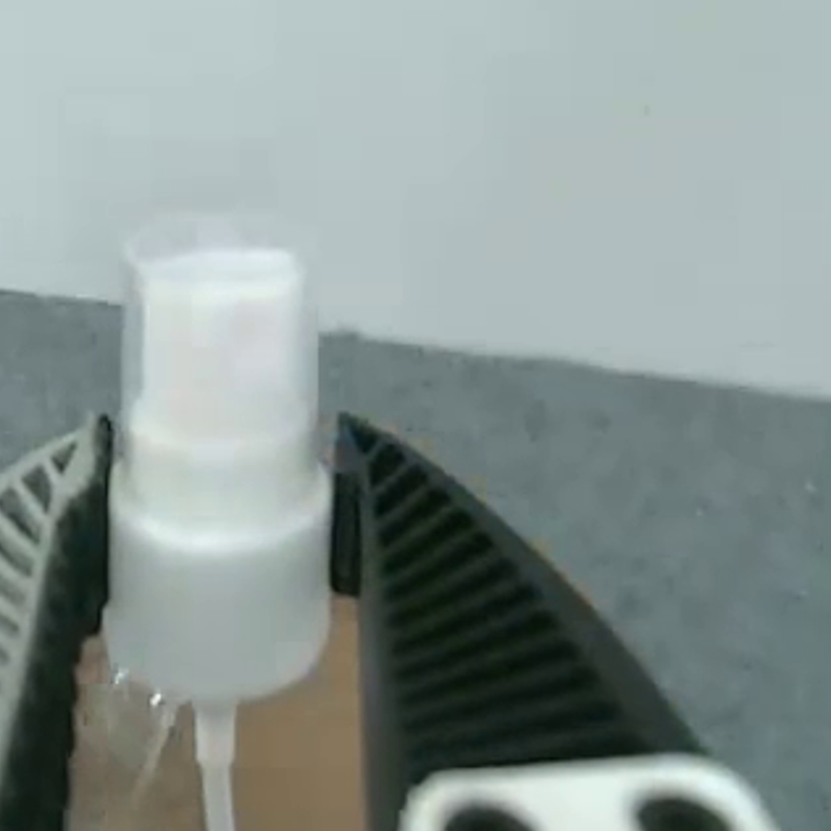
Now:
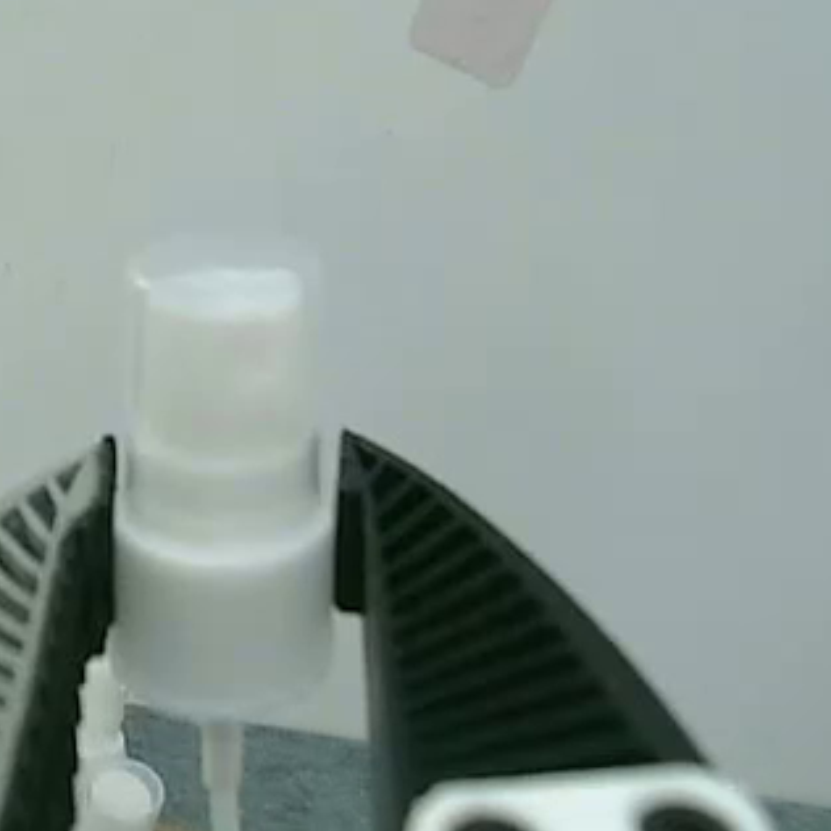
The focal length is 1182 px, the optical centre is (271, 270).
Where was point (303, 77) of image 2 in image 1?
out of view
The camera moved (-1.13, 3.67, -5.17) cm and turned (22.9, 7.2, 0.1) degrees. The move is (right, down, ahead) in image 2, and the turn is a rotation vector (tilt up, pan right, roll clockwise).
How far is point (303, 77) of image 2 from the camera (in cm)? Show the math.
In image 1: out of view, so can't triangulate
Depth ≈ 49.5 cm
